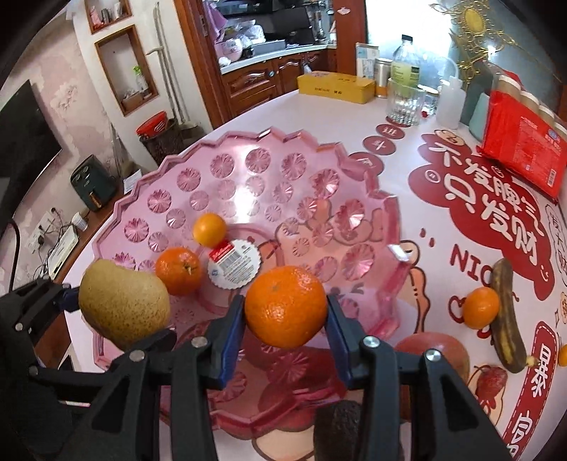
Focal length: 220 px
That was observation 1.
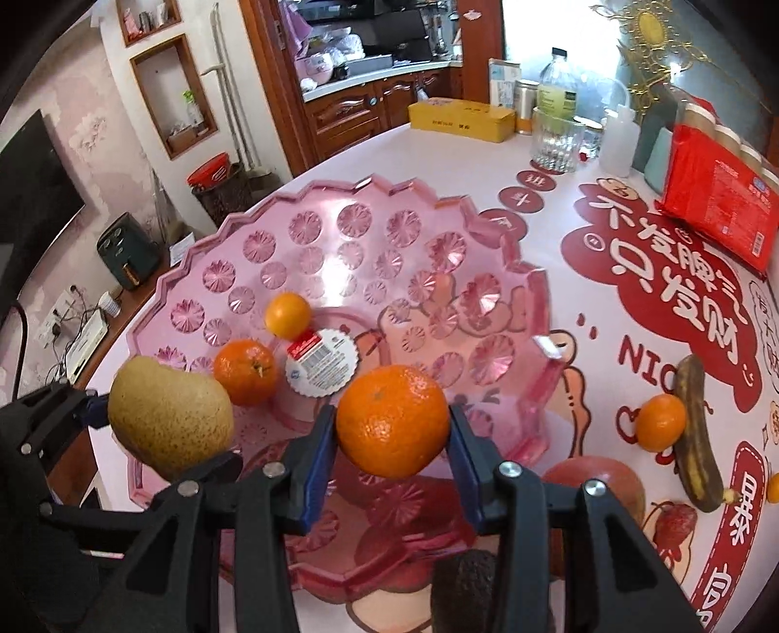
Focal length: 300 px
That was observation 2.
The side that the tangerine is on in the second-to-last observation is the left.
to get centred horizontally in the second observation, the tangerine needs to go right.
